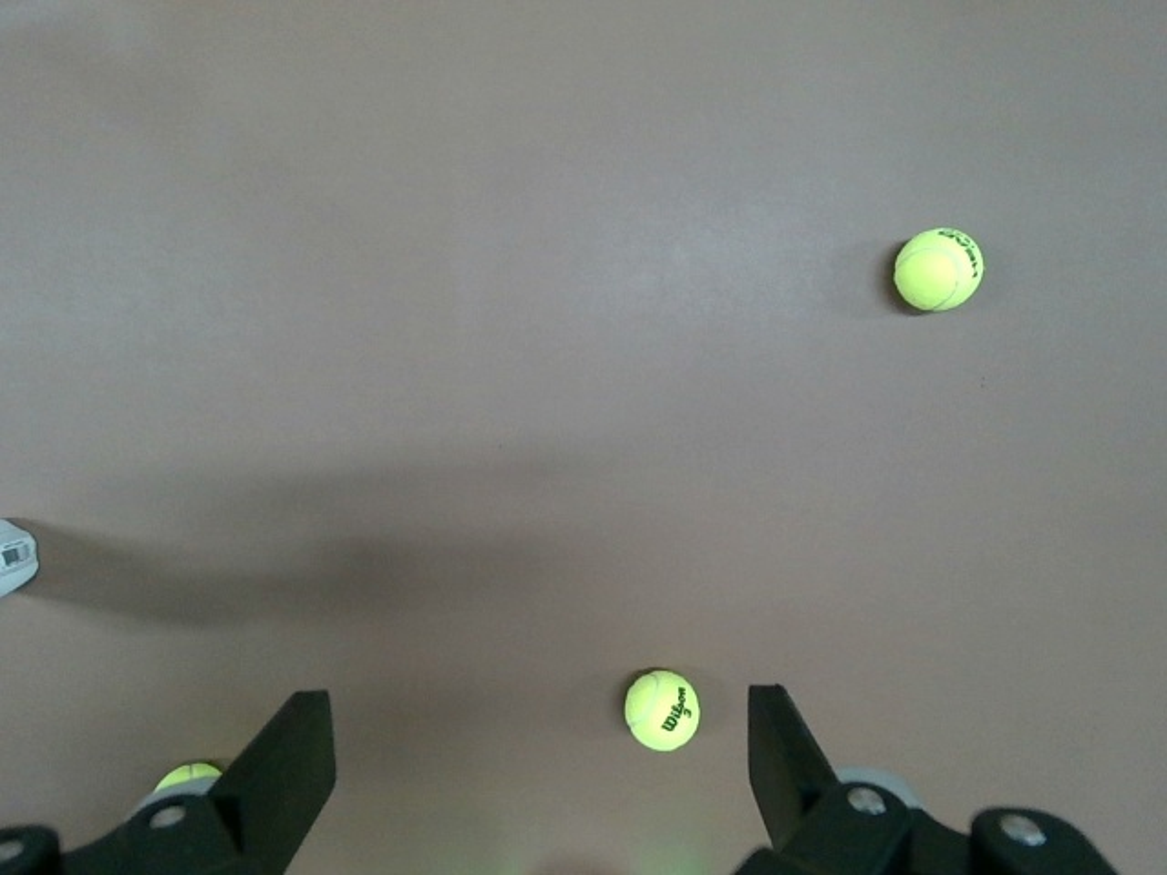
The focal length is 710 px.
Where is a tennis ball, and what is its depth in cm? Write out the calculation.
Location: (662, 711)
Edges: (662, 669), (662, 750)
Size in the image = 750 - 669 = 81 px
Real size ~ 6.8 cm
Depth = focal length * real size / size in the image = 710 * 6.8 / 81 = 59.6 cm
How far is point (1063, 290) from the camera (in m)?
0.616
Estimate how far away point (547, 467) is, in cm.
65.3
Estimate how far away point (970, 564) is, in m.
0.653
